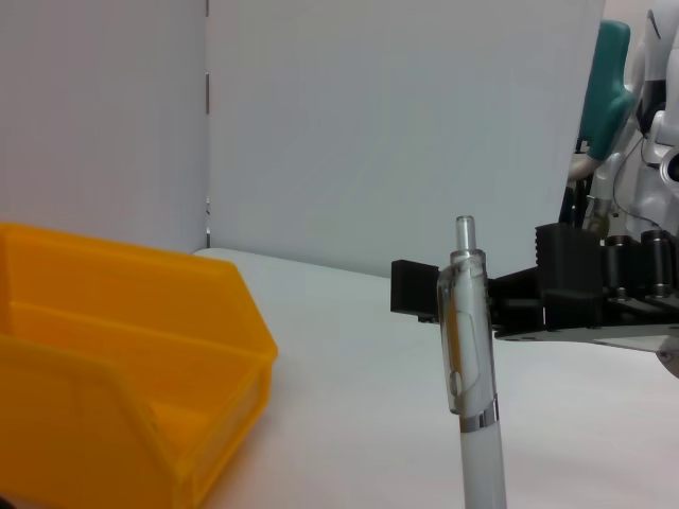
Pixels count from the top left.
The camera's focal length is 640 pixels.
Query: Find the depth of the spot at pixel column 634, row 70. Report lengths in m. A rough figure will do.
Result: 1.92 metres.
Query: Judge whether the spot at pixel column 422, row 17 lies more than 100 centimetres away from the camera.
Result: No.
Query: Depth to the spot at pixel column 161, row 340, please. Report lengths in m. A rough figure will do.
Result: 0.46 metres.
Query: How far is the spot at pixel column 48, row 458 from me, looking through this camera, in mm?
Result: 356 millimetres.
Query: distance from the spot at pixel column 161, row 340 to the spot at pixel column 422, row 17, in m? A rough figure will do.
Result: 0.41 metres.
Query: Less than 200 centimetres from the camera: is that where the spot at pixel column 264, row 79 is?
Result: Yes.
